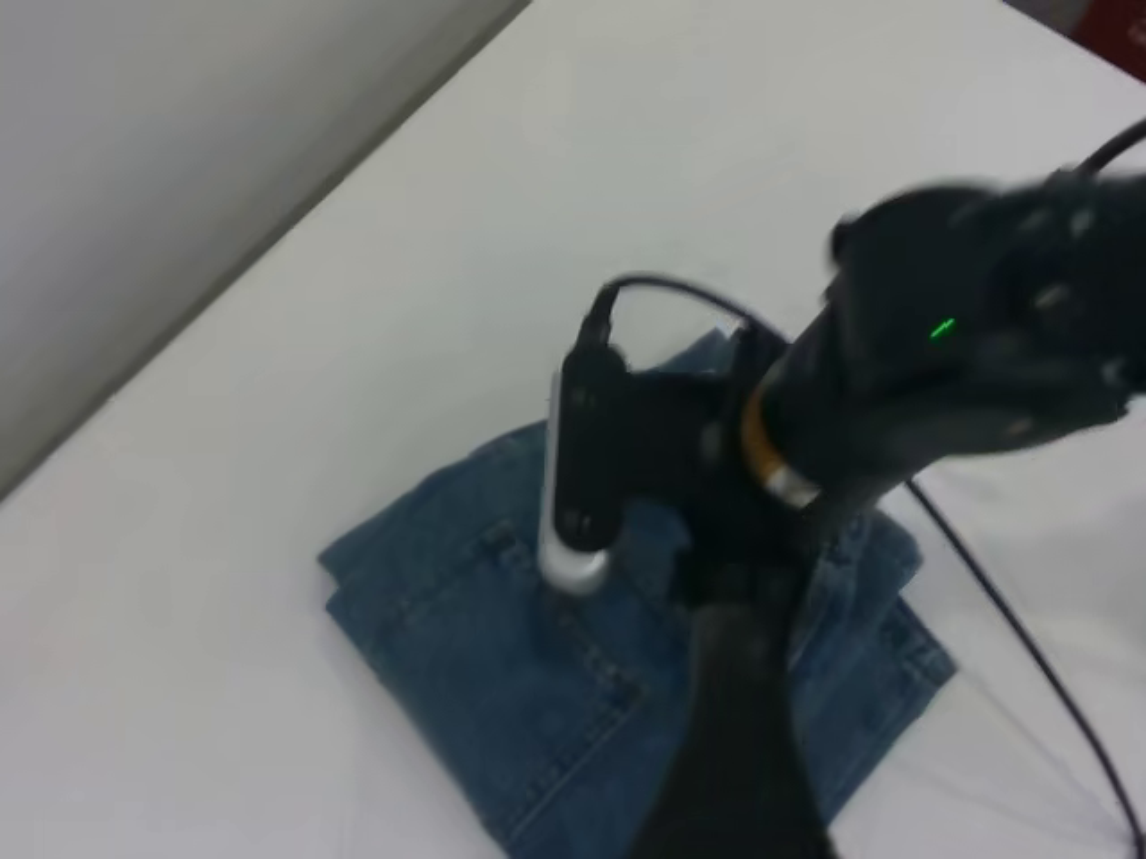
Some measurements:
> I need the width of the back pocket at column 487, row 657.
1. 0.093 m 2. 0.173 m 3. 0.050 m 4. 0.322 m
1
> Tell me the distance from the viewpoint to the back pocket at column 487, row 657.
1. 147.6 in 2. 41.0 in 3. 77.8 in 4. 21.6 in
4
